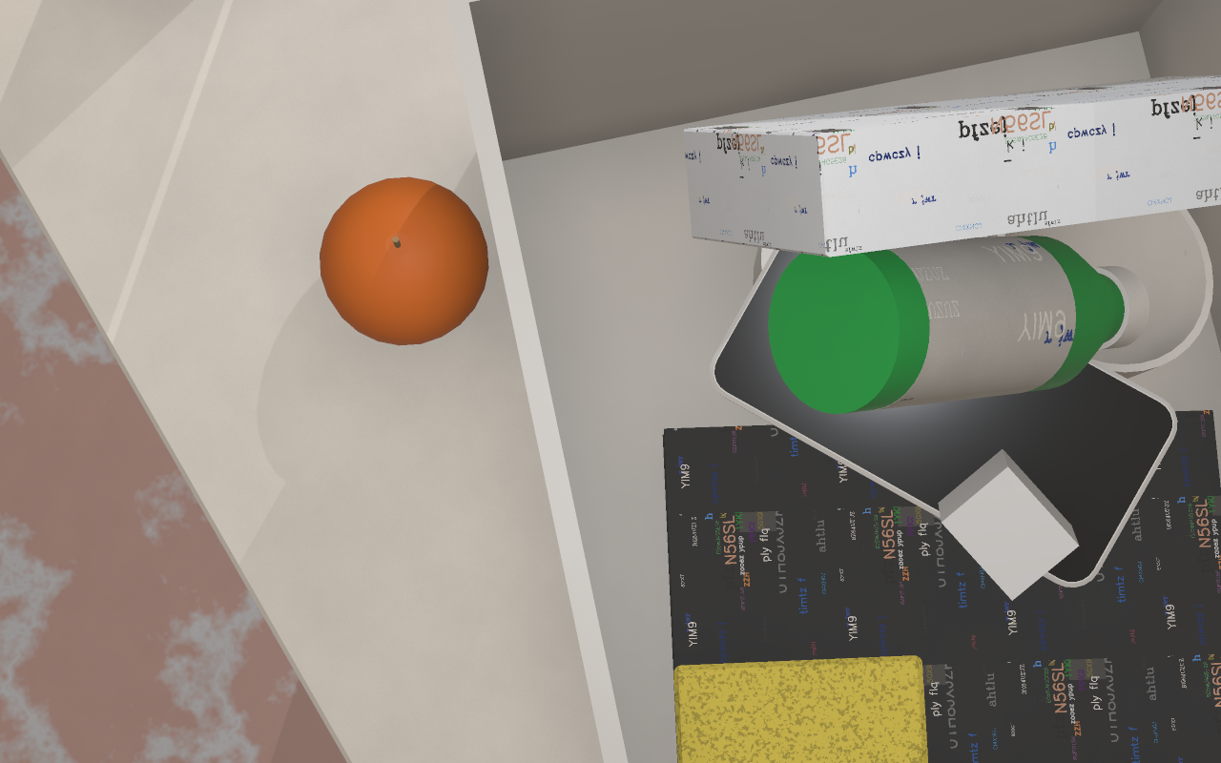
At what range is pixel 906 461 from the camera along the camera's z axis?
81.4cm

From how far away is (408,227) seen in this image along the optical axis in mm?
910

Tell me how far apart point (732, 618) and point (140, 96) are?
34.2cm

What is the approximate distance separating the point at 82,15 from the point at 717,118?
28.1 cm

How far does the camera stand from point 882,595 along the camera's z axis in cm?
91.5

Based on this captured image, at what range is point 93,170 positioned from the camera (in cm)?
97.8

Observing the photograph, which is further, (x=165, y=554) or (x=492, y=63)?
(x=165, y=554)

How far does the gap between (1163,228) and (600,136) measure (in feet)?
0.803

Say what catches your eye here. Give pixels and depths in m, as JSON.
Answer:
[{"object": "bottle", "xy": [946, 321], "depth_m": 0.714}, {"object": "box", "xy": [957, 167], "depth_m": 0.690}]

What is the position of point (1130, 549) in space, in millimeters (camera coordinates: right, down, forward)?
(211, 68, 921)

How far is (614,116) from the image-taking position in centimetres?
94.4

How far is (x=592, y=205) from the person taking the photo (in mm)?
974

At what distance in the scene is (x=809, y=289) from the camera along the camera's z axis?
72.2cm

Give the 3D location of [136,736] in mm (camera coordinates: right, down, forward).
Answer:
(-385, 289, 1845)

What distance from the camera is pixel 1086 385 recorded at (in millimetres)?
809

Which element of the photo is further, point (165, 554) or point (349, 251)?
point (165, 554)

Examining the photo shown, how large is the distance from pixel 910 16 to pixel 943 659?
0.840ft

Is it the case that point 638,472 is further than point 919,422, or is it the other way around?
point 638,472
